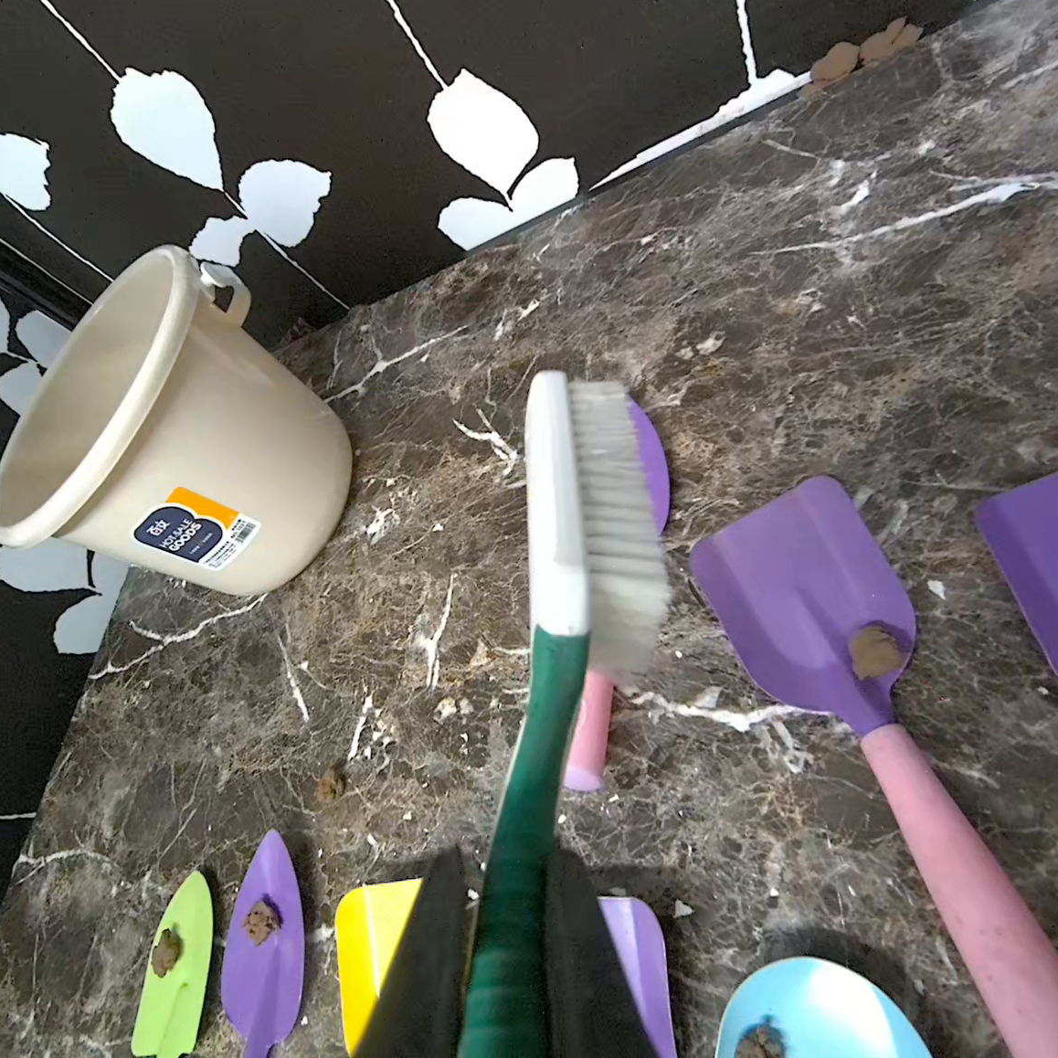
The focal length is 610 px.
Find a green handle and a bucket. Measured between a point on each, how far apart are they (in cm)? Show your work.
Green handle: at (504, 995), depth ≈ 7.1 cm
Bucket: at (175, 458), depth ≈ 37.2 cm
Difference in the image plane ≈ 21.6 cm
Depth difference = 37.2 - 7.1 = 30.1 cm
Distance = √(difference in the image plane² + depth difference²) = √(21.6² + 30.1²) = 37.0 cm
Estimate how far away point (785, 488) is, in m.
0.30
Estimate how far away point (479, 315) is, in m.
0.50
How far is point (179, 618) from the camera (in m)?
0.59
